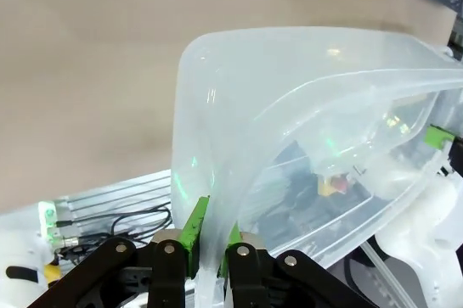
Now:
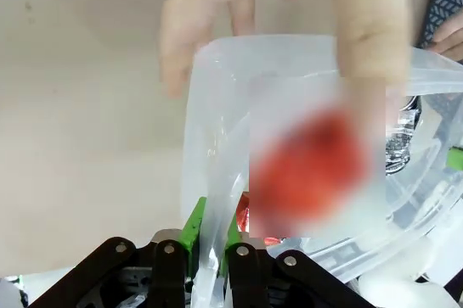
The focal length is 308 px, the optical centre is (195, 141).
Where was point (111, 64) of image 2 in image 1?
out of view
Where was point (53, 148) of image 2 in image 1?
out of view
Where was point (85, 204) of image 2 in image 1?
[34, 100]
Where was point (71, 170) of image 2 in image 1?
[17, 44]
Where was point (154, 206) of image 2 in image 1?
[122, 107]
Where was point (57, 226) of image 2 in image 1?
[3, 135]
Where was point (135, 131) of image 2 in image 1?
out of view
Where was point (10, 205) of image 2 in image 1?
out of view
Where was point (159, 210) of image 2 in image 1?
[129, 114]
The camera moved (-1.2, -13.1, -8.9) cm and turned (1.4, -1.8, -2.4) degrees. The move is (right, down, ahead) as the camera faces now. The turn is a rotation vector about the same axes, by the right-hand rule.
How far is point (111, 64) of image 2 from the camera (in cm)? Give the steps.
In image 1: out of view, so can't triangulate
Estimated depth ≈ 29.4 cm
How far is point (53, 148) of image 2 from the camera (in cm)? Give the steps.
In image 1: out of view, so can't triangulate
Estimated depth ≈ 32.9 cm
